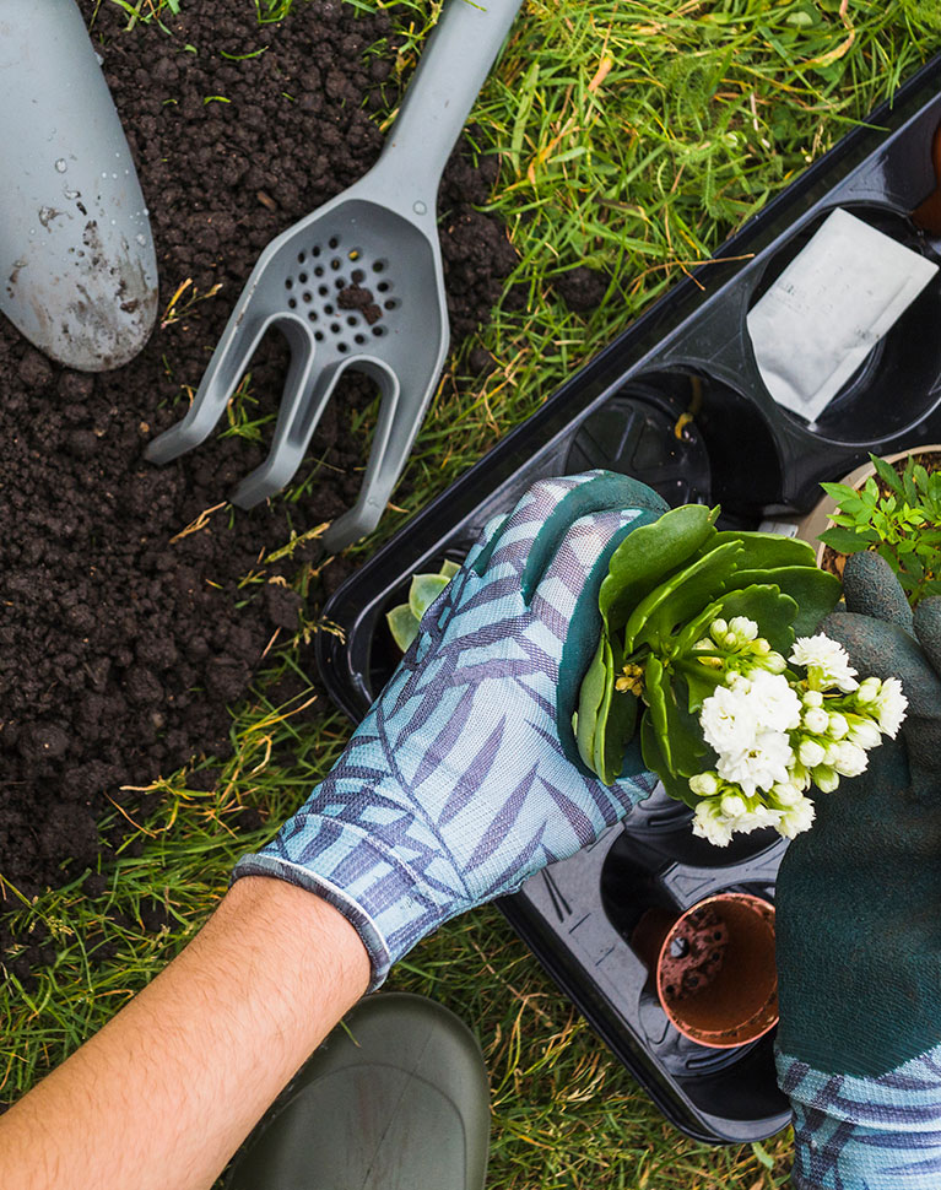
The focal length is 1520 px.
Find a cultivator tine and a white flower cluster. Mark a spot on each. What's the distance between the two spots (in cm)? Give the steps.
Cultivator tine: at (214, 387), depth: about 64.8 cm
White flower cluster: at (783, 729), depth: about 46.1 cm
Offset in the image plane: about 24.1 cm
Depth offset = 64.8 - 46.1 = 18.7 cm
Distance = sqrt(offset in the image plane^2 + depth offset^2) = sqrt(24.1^2 + 18.7^2) = 30.5 cm
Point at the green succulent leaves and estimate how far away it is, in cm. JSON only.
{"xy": [674, 625], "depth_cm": 52.1}
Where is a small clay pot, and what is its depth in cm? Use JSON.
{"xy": [714, 968], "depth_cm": 68.6}
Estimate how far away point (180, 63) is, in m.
0.668
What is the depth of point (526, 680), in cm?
58.9
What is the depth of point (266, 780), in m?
0.701
